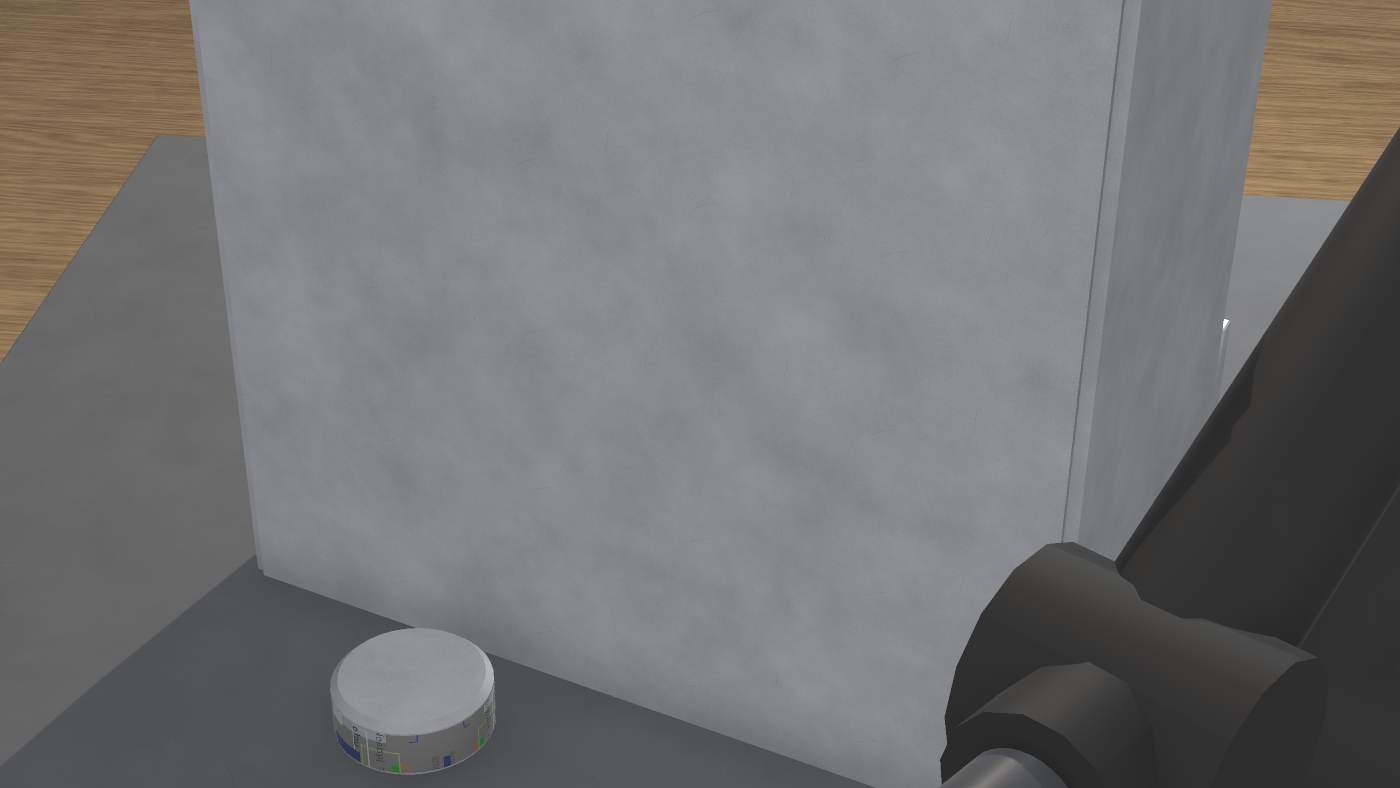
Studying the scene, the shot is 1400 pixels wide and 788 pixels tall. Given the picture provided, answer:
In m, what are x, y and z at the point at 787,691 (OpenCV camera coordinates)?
(0.045, 0.152, 1.174)

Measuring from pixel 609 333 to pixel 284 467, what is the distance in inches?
10.01

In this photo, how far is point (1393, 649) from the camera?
3.016 ft

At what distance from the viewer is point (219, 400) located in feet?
4.855

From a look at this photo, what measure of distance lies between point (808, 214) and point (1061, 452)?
0.154 metres

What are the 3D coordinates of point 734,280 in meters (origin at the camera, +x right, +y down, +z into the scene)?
(0.016, -0.052, 1.061)

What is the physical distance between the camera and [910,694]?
1135 mm

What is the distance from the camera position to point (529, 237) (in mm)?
1106

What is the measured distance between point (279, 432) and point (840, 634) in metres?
0.338

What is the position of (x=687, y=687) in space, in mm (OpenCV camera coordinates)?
(-7, 154, 1206)

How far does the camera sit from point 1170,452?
46.69 inches

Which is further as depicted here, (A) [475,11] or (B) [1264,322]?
(B) [1264,322]

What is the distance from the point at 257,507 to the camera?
51.11 inches

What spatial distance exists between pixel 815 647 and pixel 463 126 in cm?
31.1

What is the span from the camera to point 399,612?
1.285 metres

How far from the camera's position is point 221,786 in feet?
3.855

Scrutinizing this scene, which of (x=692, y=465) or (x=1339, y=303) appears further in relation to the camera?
(x=692, y=465)

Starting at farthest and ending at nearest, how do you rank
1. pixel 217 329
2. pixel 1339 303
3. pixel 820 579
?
pixel 217 329 → pixel 820 579 → pixel 1339 303

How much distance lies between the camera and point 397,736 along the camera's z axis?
1164 mm

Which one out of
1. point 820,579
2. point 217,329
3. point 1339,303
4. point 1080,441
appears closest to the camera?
point 1339,303

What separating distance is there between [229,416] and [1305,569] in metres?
0.845

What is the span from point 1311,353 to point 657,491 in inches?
16.42

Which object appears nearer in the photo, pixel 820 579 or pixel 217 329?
pixel 820 579
